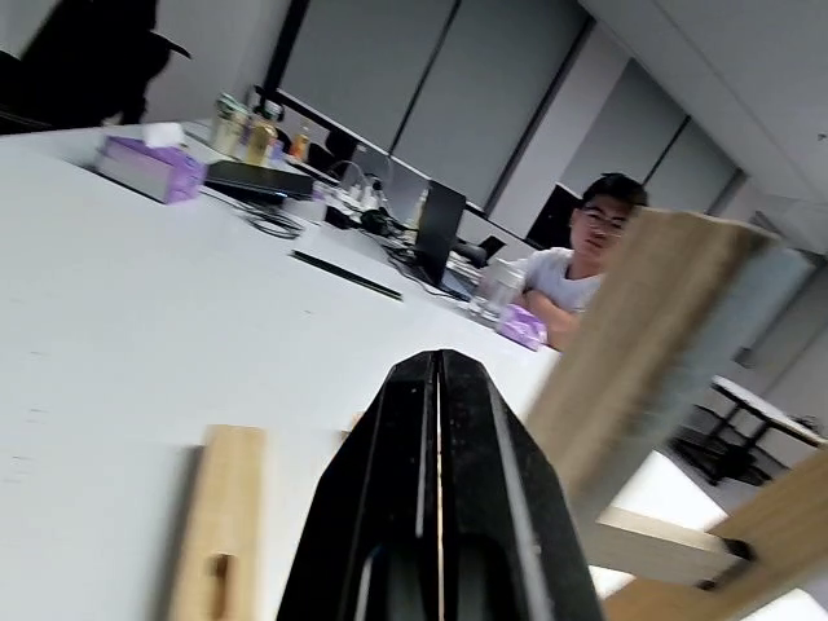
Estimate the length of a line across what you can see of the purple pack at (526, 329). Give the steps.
Real size ~ 13.2 cm
Endpoints: (500, 316), (547, 339)
Size in the image = sqrt((547 - 500)**2 + (339 - 316)**2) = 52 px
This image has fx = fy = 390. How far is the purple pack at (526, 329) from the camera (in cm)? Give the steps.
Depth = focal length * real size / size in the image = 390 * 13.2 / 52 = 99.0 cm
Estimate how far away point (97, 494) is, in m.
0.200
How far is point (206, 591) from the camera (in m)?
0.172
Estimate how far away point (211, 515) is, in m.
0.201
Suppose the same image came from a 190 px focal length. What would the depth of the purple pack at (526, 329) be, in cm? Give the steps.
Depth = focal length * real size / size in the image = 190 * 13.2 / 52 = 48.2 cm
